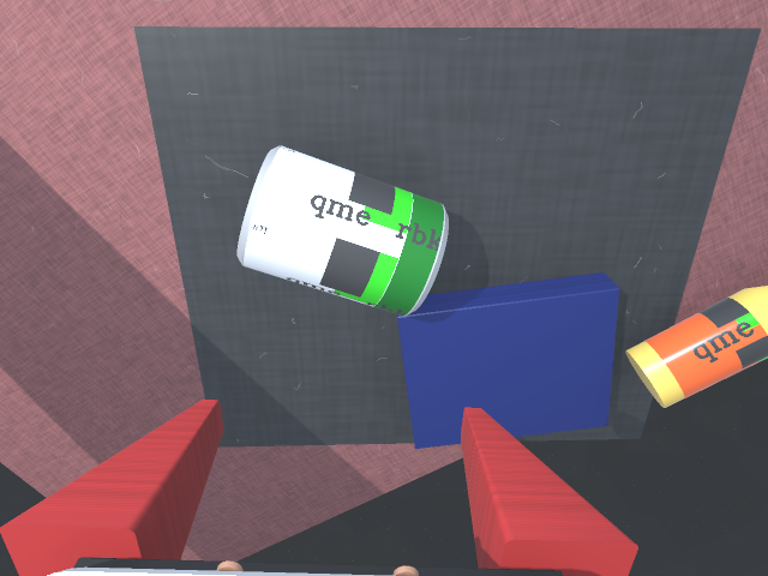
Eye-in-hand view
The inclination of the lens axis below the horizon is 64 degrees.
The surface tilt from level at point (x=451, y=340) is 0 degrees.
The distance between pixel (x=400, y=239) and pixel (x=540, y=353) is 15.3 cm.
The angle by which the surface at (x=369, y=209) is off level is 47 degrees.
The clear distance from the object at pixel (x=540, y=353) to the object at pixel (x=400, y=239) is 1.2 cm.
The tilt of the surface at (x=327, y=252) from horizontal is 0 degrees.
